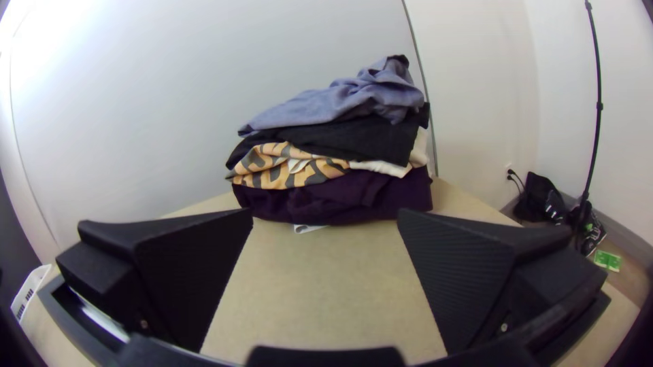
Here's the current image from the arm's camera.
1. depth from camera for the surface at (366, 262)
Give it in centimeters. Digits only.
23.8
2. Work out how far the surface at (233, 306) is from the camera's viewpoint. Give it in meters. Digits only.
0.212
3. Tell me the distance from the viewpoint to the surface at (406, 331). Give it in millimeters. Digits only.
145
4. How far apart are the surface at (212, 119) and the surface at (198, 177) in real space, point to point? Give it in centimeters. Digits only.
18.2
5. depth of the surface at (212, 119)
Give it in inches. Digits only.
23.5
